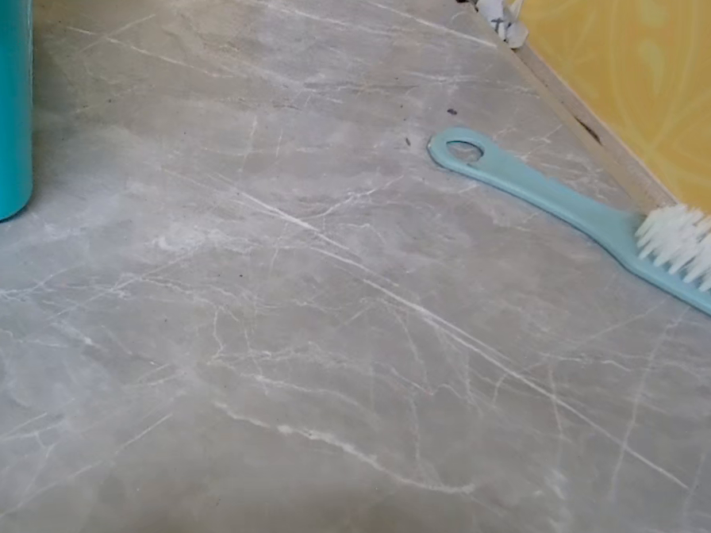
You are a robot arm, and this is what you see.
What's the z-distance of pixel (579, 56) from the camera? Tell me briefly.
Answer:
Somewhere near 42.0 centimeters.
Depth reading at pixel (155, 47)? Tell me briefly.
Answer:
About 30.8 centimeters.
I'd like the distance from the camera to pixel (371, 343). Answer in a sentence.
Answer:
It's roughly 20.5 centimeters from the lens.
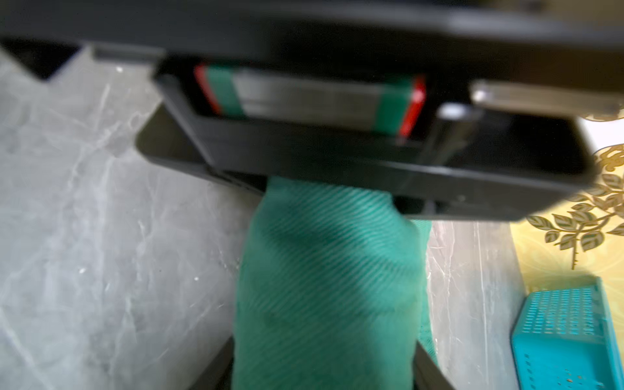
What's the z-distance of pixel (74, 305) from the camera? Tell me briefly.
Answer:
Somewhere near 7.3 centimeters.
Depth reading at pixel (97, 109)? Tell me briefly.
Answer:
About 8.2 centimeters.
I'd like the distance from the camera to pixel (67, 240). Answer in a sentence.
Answer:
It's roughly 7.3 centimeters from the lens.
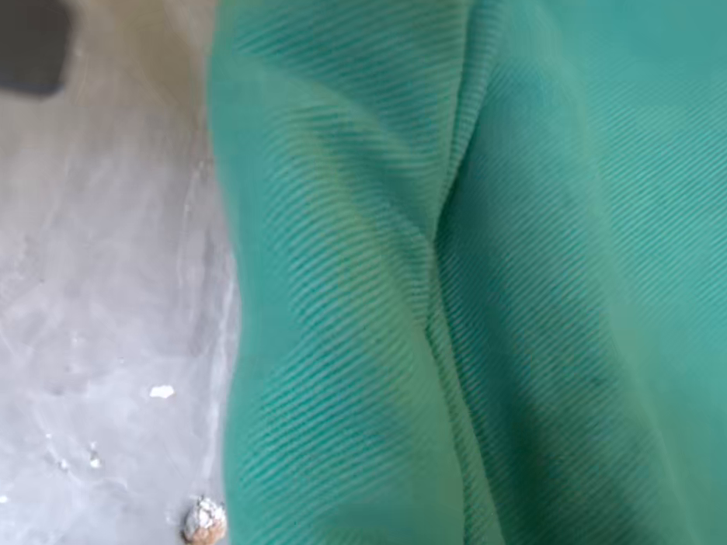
What's the z-distance of pixel (585, 426) from the camera? Tell me briefly.
Answer:
Somewhere near 11.1 centimeters.
Depth reading at pixel (130, 222)? Tell me briefly.
Answer:
About 12.2 centimeters.
I'd like the distance from the camera to pixel (546, 258). Answer in a sentence.
Answer:
It's roughly 12.0 centimeters from the lens.
